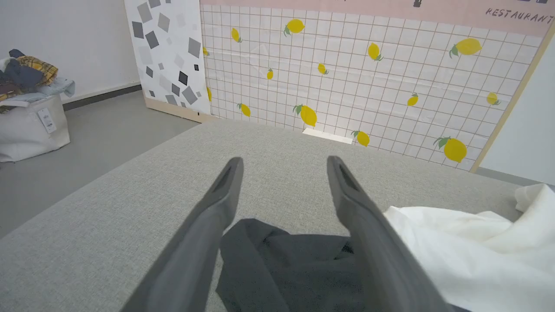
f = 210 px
- Are the camera and the spot at (45, 120) less than 50 centimetres apart? Reply YES or NO.
- NO
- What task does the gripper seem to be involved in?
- Handling or sorting cloth items
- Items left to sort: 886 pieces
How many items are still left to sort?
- 886 pieces
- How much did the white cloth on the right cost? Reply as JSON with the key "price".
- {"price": "can't tell from the photo"}
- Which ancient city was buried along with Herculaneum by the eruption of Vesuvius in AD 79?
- Pompeii
- Give the depth of pixel (417, 56) relative to the camera.
- 69.3 centimetres
- I want to know how far the spot at (281, 269) is from the camera.
- 20.5 centimetres
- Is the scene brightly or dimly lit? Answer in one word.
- Brightly
